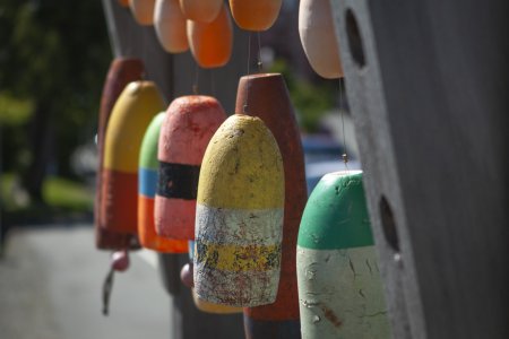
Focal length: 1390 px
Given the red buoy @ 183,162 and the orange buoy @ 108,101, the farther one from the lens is the orange buoy.
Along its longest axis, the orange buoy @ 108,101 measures 0.39 m.
